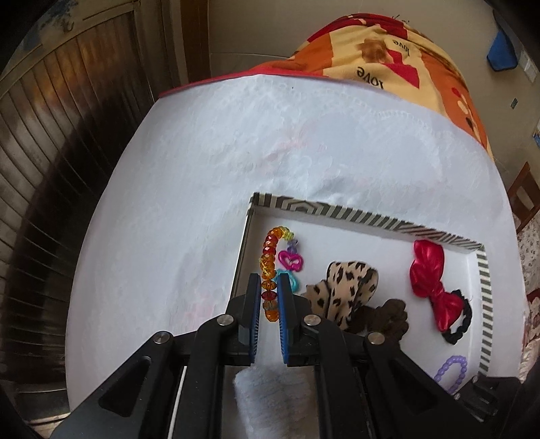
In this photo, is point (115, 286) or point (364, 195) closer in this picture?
point (115, 286)

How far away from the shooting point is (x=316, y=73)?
8.71 inches

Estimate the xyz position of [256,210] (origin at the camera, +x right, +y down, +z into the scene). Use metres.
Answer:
(-0.012, -0.014, 0.181)

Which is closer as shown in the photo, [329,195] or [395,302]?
[395,302]

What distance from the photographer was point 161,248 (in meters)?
0.172

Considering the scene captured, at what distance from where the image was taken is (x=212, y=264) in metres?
0.172

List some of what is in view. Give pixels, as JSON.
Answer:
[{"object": "beaded bracelet", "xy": [268, 257]}]

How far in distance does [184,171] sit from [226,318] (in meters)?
0.179

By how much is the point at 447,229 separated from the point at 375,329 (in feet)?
0.655

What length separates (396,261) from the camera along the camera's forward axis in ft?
0.618

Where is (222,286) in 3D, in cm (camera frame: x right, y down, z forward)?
(-3.9, 5.1, 16.6)

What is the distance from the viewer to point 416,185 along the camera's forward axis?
8.29 inches

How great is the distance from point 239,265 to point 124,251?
12.2 centimetres

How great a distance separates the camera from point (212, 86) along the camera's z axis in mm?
226

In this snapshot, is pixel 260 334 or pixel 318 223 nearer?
pixel 260 334

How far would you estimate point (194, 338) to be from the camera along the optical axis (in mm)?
68

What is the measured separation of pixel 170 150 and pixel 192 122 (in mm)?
45

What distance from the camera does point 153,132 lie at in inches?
8.75
